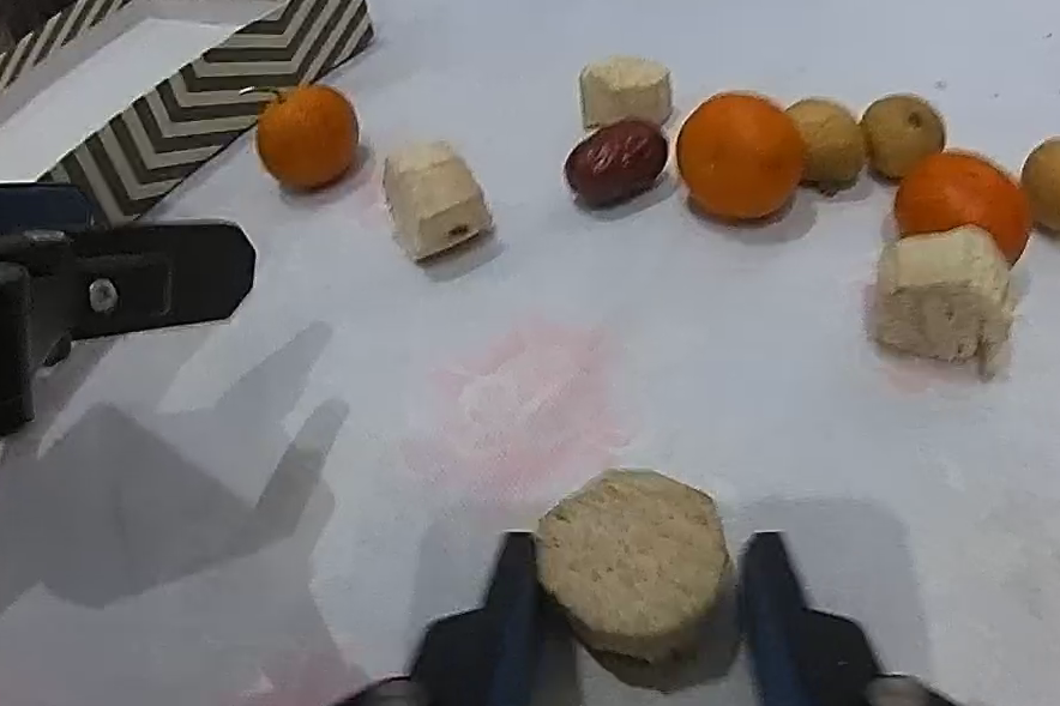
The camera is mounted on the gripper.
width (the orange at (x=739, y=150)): 3 cm
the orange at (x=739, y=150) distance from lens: 17 cm
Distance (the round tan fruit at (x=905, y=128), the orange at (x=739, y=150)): 5 cm
